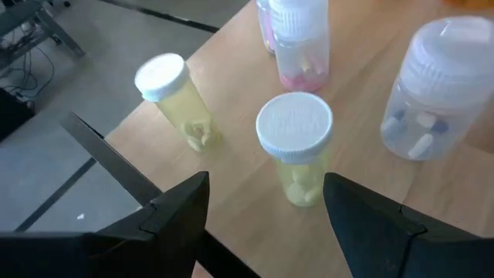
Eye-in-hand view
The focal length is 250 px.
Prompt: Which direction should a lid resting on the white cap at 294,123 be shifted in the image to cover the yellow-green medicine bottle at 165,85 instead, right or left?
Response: left

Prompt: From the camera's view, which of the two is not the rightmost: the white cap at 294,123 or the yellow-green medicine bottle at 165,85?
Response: the yellow-green medicine bottle

